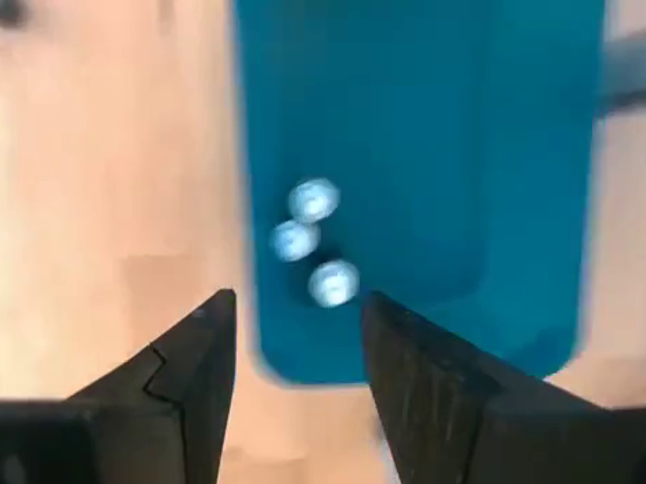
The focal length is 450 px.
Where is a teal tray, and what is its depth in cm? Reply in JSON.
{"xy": [412, 109], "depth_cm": 21.7}
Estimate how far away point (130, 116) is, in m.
0.23
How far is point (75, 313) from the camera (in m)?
0.25
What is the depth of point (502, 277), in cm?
23.2
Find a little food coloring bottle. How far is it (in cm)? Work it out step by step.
Location: (311, 245)
Edge pixels: (271, 236), (316, 247)
Span in the image = √((316 - 271)² + (247 - 236)²) = 46 px
True span ≈ 2.4 cm
Depth = focal length × true span / span in the image = 450 × 2.4 / 46 = 23.5 cm
